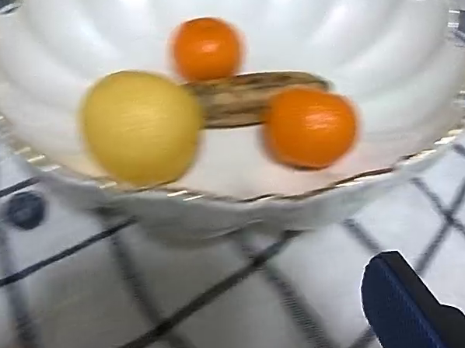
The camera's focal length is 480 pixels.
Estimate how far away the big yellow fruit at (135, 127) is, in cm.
22.6
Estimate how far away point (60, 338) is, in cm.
18.6
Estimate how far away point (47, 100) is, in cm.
28.0
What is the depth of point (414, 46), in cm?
27.3
